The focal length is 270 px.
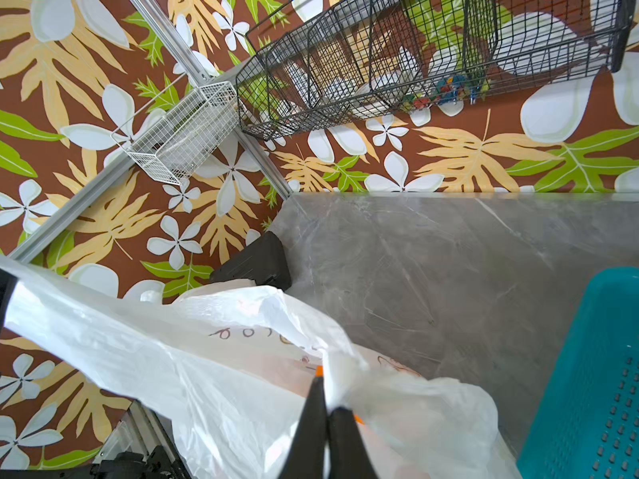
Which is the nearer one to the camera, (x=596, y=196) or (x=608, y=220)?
(x=608, y=220)

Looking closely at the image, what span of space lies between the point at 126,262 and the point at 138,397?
636mm

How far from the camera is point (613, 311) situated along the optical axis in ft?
0.972

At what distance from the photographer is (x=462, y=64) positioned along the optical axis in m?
0.424

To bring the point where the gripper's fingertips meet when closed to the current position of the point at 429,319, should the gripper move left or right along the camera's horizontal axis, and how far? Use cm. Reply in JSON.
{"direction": "right", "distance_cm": 19.1}

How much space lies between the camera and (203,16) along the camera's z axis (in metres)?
0.613

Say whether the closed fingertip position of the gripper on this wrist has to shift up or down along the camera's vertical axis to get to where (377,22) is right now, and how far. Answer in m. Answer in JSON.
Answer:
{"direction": "up", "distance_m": 0.383}

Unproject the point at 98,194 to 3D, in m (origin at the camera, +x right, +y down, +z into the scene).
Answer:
(-0.504, -0.095, 0.620)

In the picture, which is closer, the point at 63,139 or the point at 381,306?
the point at 381,306

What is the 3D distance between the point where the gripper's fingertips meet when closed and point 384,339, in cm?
42.7

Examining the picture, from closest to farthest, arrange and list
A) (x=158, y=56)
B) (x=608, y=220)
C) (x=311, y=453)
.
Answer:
(x=311, y=453), (x=608, y=220), (x=158, y=56)

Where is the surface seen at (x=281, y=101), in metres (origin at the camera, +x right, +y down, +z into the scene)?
(-0.096, -0.327, 0.685)

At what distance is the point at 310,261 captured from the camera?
27.93 inches

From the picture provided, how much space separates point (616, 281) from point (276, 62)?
25.18 inches

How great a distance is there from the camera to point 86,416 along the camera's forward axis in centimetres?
67.1

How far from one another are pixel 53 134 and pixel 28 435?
2.010 ft

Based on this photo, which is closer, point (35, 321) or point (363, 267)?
point (35, 321)

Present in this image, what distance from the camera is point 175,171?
606 mm

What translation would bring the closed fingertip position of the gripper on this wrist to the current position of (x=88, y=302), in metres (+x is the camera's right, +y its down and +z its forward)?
(-0.159, -0.011, 0.089)

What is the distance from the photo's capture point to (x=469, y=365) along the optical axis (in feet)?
1.306

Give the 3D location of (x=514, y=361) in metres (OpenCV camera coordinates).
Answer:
(0.276, 0.161, 0.373)

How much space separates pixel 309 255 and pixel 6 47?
71.5cm

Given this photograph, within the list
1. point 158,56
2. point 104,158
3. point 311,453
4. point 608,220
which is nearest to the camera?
point 311,453

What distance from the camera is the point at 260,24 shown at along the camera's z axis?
21.76 inches

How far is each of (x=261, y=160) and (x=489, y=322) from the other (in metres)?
0.788

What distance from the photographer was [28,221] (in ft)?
1.845

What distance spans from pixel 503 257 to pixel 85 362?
1.828ft
